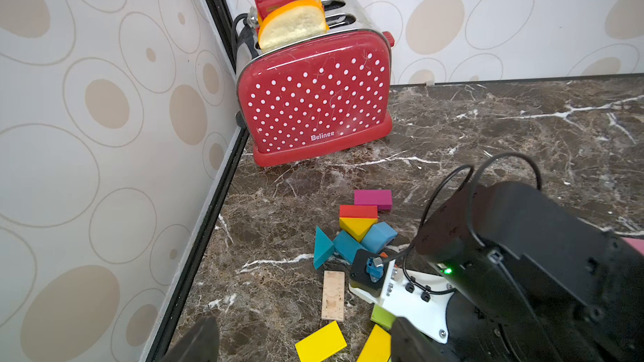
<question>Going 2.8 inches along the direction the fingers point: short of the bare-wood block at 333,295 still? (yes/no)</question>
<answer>Yes.</answer>
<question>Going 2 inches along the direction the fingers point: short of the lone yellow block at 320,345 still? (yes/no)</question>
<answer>Yes.</answer>
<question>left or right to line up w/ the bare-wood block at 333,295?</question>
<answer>Right.</answer>
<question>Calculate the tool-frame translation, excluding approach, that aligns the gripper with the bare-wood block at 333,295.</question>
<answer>Right 1.8 inches and down 6.9 inches.</answer>
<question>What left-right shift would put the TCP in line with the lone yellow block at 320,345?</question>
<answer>Right 0.9 inches.</answer>
